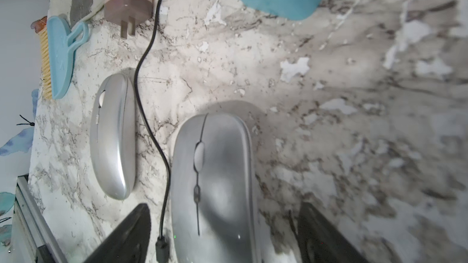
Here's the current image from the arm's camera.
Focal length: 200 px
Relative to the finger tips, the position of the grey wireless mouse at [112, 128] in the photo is higher.
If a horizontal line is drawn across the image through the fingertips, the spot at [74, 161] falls above it.
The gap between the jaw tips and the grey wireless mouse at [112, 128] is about 12.4 cm.
